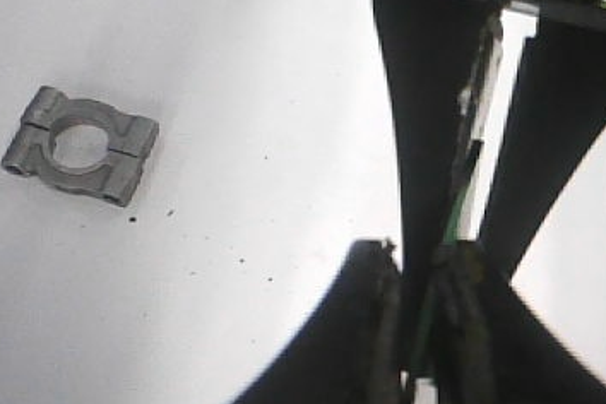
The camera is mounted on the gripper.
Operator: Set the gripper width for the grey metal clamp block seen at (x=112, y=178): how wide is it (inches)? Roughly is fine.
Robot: Approximately 2 inches.
